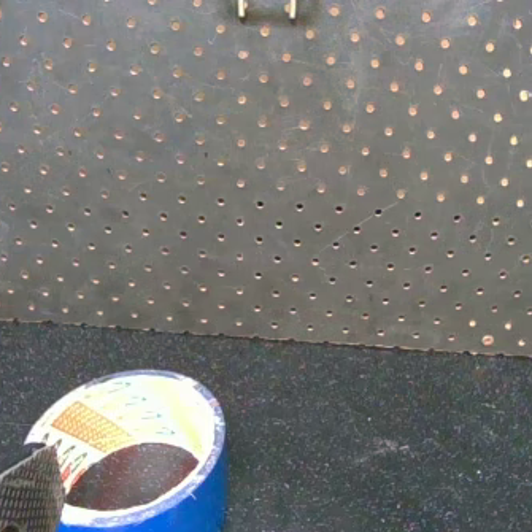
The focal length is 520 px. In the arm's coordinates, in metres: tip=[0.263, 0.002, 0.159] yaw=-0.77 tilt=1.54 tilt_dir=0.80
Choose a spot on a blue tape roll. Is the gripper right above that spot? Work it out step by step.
Blue tape roll: pixel (129, 469)
Spot straight below the gripper: below the picture
Offset right in the picture ≈ -0.087 m
Offset up in the picture ≈ 0.120 m
Picture right, in the arm's axes = (cos(yaw), sin(yaw)) = (cos(-0.77), sin(-0.77)) = (0.718, -0.696)
Picture up, in the arm's axes = (-sin(yaw), cos(yaw)) = (0.696, 0.718)
Move = offset right × picture right + offset up × picture up = -0.087 × (0.718, -0.696) + 0.120 × (0.696, 0.718) = (0.021, 0.147) m
Target = tip + move = (0.263, 0.002) + (0.021, 0.147) = (0.284, 0.149) m
Length of the move = √(0.021² + 0.147²) = 0.148 m
Lined up (within 0.02 m)? 0.148 ≥ 0.02, so no
